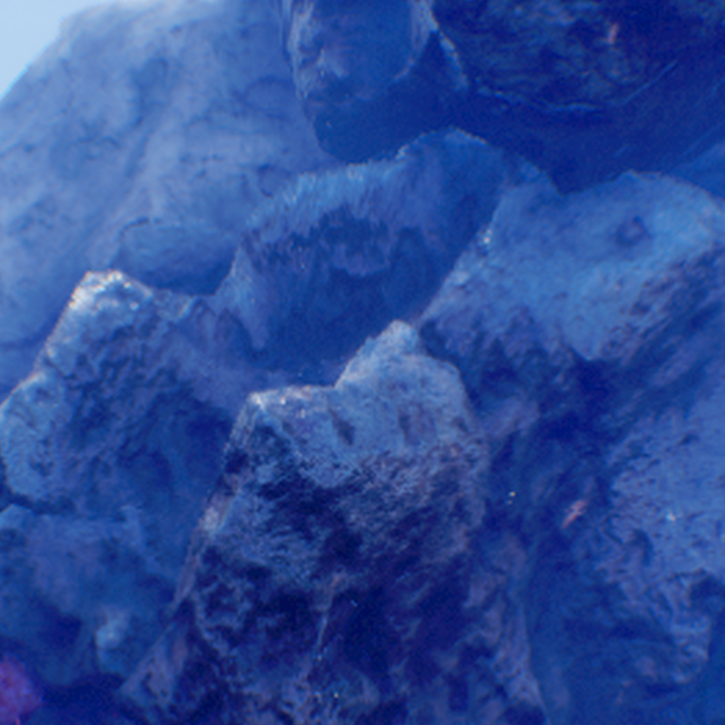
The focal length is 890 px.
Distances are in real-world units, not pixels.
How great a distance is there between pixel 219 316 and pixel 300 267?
2.54ft

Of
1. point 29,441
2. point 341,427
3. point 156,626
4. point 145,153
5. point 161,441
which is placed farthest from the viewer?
point 145,153

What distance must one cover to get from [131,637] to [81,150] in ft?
16.2

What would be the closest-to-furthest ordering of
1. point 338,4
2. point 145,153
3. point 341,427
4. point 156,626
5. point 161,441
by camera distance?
point 341,427 < point 156,626 < point 161,441 < point 338,4 < point 145,153

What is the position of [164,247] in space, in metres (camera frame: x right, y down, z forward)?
(-1.61, -0.89, 7.21)

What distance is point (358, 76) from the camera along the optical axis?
696 centimetres

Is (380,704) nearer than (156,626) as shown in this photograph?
Yes

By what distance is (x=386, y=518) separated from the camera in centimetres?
475

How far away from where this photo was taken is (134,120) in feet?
26.8

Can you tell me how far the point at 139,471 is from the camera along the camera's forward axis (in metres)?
5.97

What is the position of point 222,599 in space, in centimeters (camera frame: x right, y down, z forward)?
(-76, 128, 459)

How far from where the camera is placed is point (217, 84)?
8.03 m

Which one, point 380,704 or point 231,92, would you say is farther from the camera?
point 231,92

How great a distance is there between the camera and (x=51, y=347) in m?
5.88

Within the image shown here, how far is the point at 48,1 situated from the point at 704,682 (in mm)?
79562

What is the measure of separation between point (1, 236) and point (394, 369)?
5.01m

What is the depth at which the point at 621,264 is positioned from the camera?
6022mm

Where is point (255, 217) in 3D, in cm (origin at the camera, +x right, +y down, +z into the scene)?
(-81, -104, 671)

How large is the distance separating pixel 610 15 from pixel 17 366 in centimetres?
575

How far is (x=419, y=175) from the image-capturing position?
274 inches

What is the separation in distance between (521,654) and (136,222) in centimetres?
450

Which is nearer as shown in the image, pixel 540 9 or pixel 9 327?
pixel 540 9

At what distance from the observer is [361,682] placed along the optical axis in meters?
4.80
